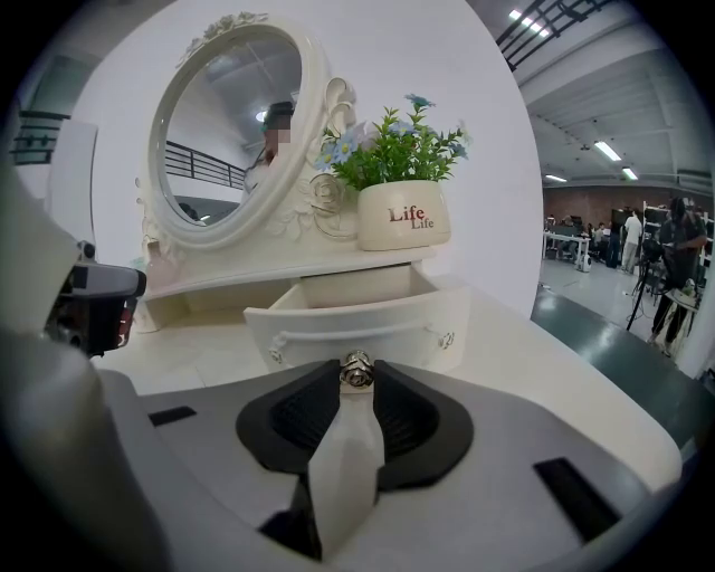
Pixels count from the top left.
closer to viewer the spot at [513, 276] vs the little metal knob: The little metal knob
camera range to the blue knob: No blue knob in view
